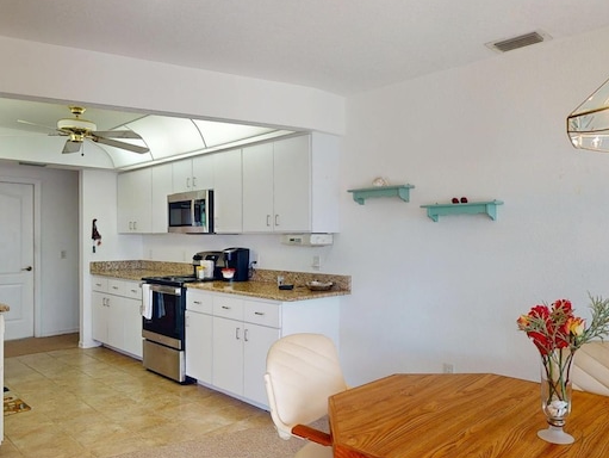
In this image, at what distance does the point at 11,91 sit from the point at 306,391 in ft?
7.60

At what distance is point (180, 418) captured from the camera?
149 inches

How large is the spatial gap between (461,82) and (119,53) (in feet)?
7.12

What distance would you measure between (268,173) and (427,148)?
1.39 meters

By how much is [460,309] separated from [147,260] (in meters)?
4.49

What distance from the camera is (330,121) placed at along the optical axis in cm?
405

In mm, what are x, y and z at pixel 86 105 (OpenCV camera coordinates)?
(-1316, -744, 3124)

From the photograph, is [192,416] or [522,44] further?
[192,416]

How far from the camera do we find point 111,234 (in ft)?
21.3

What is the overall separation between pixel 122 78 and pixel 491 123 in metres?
2.32

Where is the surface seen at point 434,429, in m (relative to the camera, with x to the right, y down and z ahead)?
(0.42, 0.66, 1.61)

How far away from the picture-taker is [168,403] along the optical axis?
4.12 meters

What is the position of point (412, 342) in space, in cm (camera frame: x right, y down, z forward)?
(78, 82, 358)

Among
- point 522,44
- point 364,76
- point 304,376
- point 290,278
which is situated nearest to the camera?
point 304,376

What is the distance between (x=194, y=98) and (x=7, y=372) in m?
3.65

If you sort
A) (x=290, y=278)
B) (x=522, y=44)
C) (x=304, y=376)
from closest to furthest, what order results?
(x=304, y=376) → (x=522, y=44) → (x=290, y=278)

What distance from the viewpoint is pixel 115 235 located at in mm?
6530

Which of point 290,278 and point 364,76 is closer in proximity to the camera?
point 364,76

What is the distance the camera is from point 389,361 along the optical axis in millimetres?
3734

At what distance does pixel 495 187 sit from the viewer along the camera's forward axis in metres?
3.14

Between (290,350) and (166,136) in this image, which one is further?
(166,136)

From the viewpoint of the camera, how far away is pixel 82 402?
419 cm

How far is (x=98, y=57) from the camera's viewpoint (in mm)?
3121
